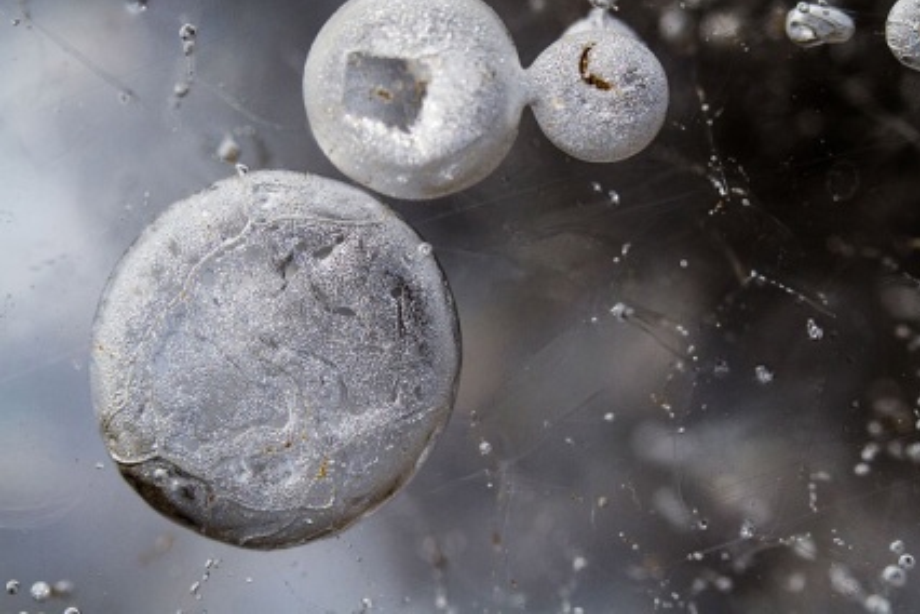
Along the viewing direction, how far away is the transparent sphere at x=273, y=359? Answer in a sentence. The depth is 0.060 metres.
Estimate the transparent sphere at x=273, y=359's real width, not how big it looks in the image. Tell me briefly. 0.015 metres, roughly.
